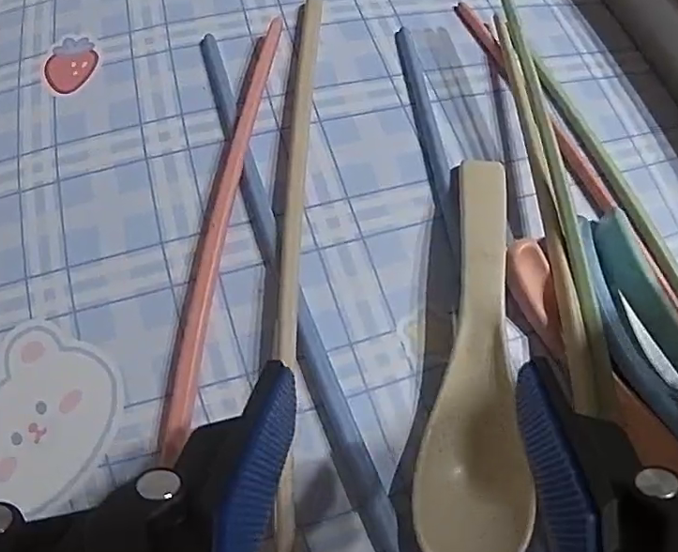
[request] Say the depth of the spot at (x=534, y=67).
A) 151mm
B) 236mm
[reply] B
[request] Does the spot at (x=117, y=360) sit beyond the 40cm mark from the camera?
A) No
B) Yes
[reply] A
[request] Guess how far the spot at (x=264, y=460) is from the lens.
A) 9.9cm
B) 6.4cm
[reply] A
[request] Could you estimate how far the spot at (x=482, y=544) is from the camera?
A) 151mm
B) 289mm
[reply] A
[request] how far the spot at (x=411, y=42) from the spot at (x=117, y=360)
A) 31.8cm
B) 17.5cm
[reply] B
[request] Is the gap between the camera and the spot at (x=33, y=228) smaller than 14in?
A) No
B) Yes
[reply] B
